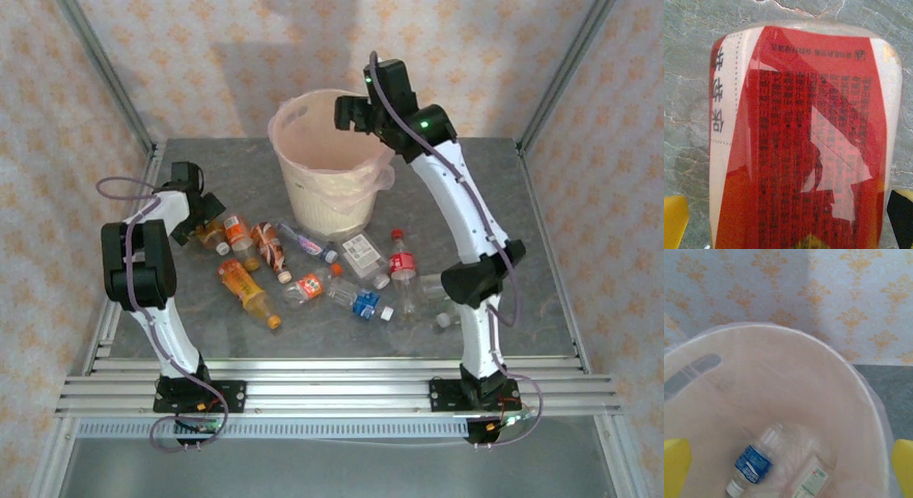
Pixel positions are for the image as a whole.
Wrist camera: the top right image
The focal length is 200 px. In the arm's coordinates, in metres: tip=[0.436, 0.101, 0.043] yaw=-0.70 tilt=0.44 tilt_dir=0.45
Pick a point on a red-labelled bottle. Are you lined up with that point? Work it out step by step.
Red-labelled bottle: at (802, 145)
Spot straight below the gripper: (787, 200)
Gap right in the picture ≈ -0.001 m
Gap up in the picture ≈ 0.031 m
Picture right, in the arm's axes = (cos(yaw), sin(yaw)) = (cos(-0.70), sin(-0.70)) = (0.765, -0.644)
Picture up, in the arm's axes = (-sin(yaw), cos(yaw)) = (0.644, 0.765)
Move = gap right × picture right + gap up × picture up = -0.001 × (0.765, -0.644) + 0.031 × (0.644, 0.765) = (0.019, 0.024) m
Goal = tip + move = (0.436, 0.101) + (0.019, 0.024) = (0.455, 0.125) m
Distance to move = √(0.019² + 0.024²) = 0.031 m
Lined up (within 0.02 m)? 0.031 ≥ 0.02, so no
